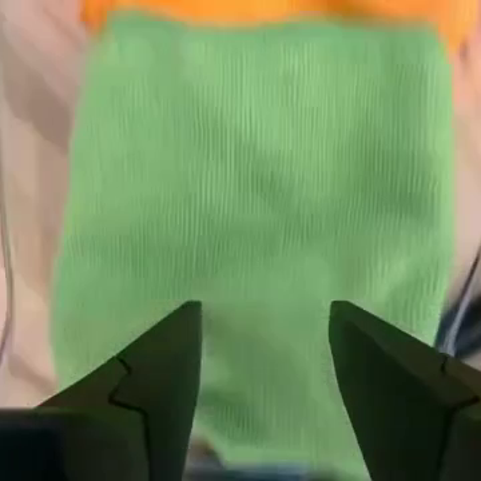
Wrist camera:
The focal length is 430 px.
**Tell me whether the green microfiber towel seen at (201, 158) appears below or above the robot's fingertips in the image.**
Above.

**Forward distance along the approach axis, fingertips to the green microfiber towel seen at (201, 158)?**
About 9.2 cm.

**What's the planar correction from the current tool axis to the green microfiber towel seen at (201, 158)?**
Left 2.4 cm / up 2.4 cm.

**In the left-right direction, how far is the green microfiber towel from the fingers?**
Left 2.4 cm.

